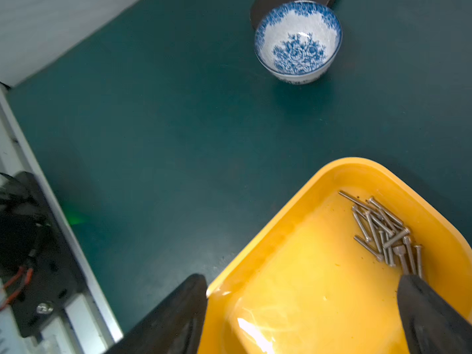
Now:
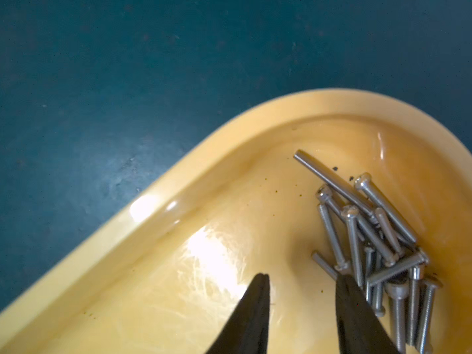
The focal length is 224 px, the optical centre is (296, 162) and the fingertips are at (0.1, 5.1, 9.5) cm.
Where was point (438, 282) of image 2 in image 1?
[423, 246]
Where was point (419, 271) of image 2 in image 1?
[409, 239]
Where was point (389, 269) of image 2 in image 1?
[392, 238]
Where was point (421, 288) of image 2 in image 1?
[413, 249]
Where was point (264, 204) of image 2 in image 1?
[328, 216]
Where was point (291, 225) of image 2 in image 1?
[341, 225]
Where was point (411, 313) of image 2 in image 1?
[411, 263]
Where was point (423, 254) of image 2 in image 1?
[407, 229]
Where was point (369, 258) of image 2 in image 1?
[381, 236]
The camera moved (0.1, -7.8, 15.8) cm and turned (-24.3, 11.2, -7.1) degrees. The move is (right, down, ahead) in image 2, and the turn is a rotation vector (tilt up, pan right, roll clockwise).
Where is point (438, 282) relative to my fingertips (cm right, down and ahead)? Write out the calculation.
Same point in image 1: (423, 246)
Lens distortion: small
Corrected for the turn = (423, 246) rotated by (24.3, -11.2, 7.1) degrees = (360, 155)
Shift in y = 155 - 282 = -127 px
Pixels from centre = 155 - 162 = -7 px
Depth = (focal length · move down - pixels from centre · move ahead) / shift = (224 · (-7.8) - (-7) · 15.8) / (-127) = (-1747.2 - (-110.6)) / (-127) = -1636.6 / (-127) = 12.9 cm
Right of the camera ≈ 8.2 cm
Down from the camera ≈ 6.5 cm
Offset = (right, down, depth) - fingertips = (8.2, 6.5, 12.9) - (0.1, 5.1, 9.5) = (8.1, 1.4, 3.4) cm
Would closing now pinch that exact spot? no
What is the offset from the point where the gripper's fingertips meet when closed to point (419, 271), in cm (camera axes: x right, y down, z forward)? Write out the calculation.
Same point in image 1: (409, 239)
Lens distortion: small
Corrected for the turn = (409, 239) rotated by (24.3, -11.2, 7.1) degrees = (350, 148)
Shift in y = 148 - 271 = -123 px
Pixels from centre = 148 - 162 = -14 px
Depth = (focal length · move down - pixels from centre · move ahead) / shift = (224 · (-7.8) - (-14) · 15.8) / (-123) = (-1747.2 - (-221.2)) / (-123) = -1526 / (-123) = 12.4 cm
Right of the camera ≈ 6.8 cm
Down from the camera ≈ 5.7 cm
Offset = (right, down, depth) - fingertips = (6.8, 5.7, 12.4) - (0.1, 5.1, 9.5) = (6.7, 0.6, 2.9) cm
Would closing now pinch that exact spot? no
